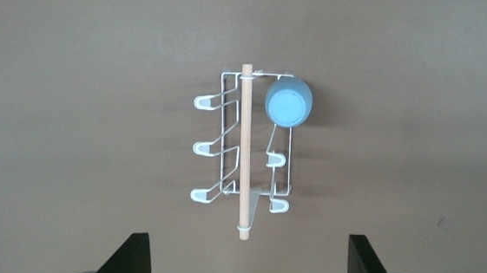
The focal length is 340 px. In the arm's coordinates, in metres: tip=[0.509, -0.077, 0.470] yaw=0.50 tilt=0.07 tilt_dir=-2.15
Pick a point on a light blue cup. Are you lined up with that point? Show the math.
Light blue cup: pixel (289, 102)
Spot straight below the gripper: (280, 130)
Offset right in the image ≈ 0.018 m
Offset up in the image ≈ 0.058 m
Image right, in the arm's axes = (cos(yaw), sin(yaw)) = (cos(0.50), sin(0.50)) = (0.878, 0.479)
Image up, in the arm's axes = (-sin(yaw), cos(yaw)) = (-0.479, 0.878)
Move = offset right × image right + offset up × image up = 0.018 × (0.878, 0.479) + 0.058 × (-0.479, 0.878) = (-0.012, 0.060) m
New position = tip + move = (0.509, -0.077) + (-0.012, 0.060) = (0.497, -0.017) m
Distance to move = √((-0.012)² + 0.060²) = 0.061 m
Lined up (within 0.02 m)? 0.061 ≥ 0.02, so no
